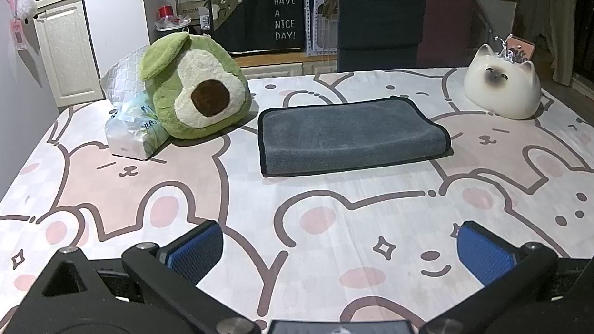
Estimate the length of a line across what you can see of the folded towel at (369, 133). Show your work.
Actual span: about 29.7 cm
Opposite edges: (258, 145), (442, 126)
Apparent span = sqrt((442 - 258)^2 + (145 - 126)^2) = 185 px
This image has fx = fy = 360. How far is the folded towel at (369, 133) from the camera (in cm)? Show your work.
Distance from the camera = focal length * actual span / apparent span = 360 * 29.7 / 185 = 57.8 cm
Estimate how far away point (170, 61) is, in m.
0.525
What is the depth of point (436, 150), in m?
0.551
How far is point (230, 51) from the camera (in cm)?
225.8
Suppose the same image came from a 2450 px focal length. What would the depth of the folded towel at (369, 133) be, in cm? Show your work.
Distance from the camera = focal length * actual span / apparent span = 2450 * 29.7 / 185 = 393.3 cm
